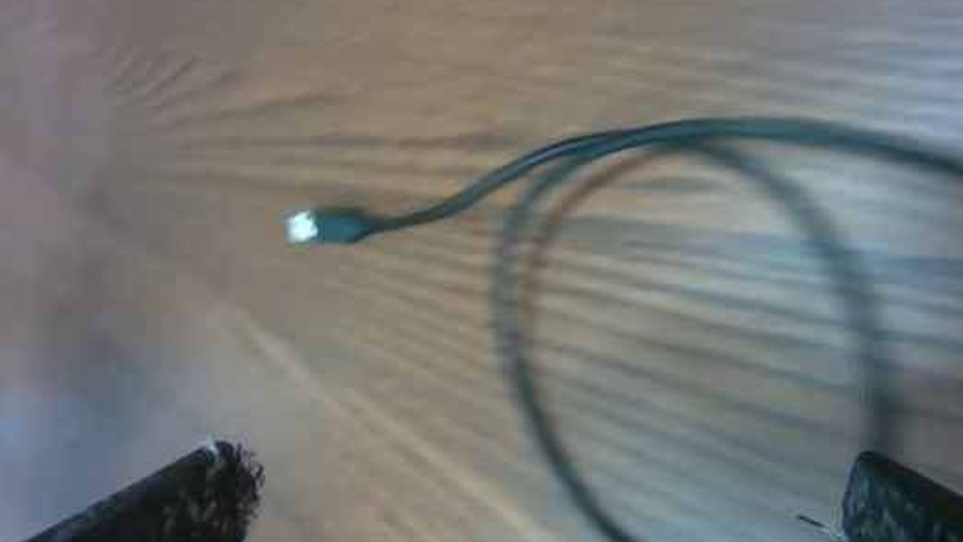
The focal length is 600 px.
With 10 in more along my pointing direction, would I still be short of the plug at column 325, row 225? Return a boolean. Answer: False
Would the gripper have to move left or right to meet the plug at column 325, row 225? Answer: Left, that's it.
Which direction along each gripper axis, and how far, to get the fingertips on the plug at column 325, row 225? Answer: It's 4.0 in left, 0.9 in down and 6.6 in forward.
